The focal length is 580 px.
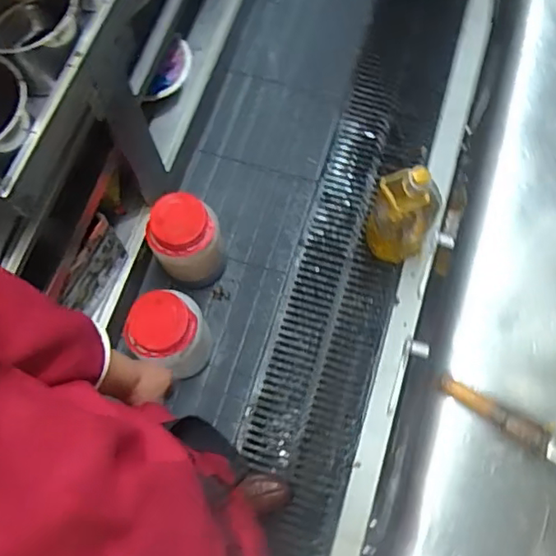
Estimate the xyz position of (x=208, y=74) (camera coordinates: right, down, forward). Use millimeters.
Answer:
(-215, -629, 1787)

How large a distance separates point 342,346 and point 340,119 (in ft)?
2.505

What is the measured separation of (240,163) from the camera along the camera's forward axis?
177.2cm

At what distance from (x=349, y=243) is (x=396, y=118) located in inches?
20.67

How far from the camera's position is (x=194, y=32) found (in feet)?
5.442

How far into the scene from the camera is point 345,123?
6.060 ft

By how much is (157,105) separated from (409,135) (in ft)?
2.602

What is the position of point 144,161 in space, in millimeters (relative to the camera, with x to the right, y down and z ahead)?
(-324, -282, 1404)

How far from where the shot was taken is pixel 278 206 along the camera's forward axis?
1.683 m

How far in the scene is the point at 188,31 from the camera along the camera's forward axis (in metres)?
1.609

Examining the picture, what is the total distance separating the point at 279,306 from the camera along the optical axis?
1593 mm

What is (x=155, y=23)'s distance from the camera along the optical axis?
1417mm

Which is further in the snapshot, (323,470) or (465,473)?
(323,470)

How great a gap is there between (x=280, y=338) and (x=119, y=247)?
489 millimetres

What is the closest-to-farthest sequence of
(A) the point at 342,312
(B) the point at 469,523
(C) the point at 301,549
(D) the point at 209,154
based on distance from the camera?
(B) the point at 469,523
(C) the point at 301,549
(A) the point at 342,312
(D) the point at 209,154

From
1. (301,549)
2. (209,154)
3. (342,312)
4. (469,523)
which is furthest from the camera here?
(209,154)

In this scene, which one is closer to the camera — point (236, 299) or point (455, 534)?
point (455, 534)

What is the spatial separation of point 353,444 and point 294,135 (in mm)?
957

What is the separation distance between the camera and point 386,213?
1.600m

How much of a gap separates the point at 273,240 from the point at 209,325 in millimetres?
299

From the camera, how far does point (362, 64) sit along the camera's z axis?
6.447 ft

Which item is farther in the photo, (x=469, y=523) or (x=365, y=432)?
(x=365, y=432)

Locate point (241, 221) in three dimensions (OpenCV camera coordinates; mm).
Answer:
(-107, -165, 1693)
